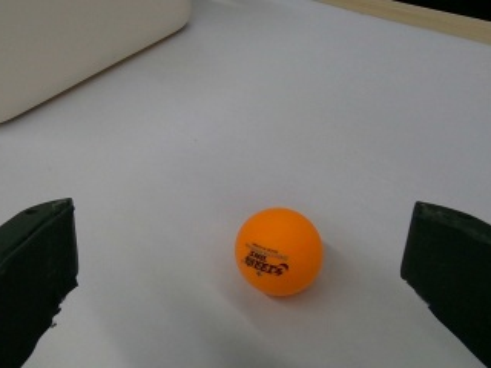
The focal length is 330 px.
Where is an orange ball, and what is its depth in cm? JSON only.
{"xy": [278, 246], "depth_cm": 14.0}
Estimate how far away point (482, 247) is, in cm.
6.9
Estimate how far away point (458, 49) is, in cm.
27.3
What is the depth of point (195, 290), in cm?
16.7
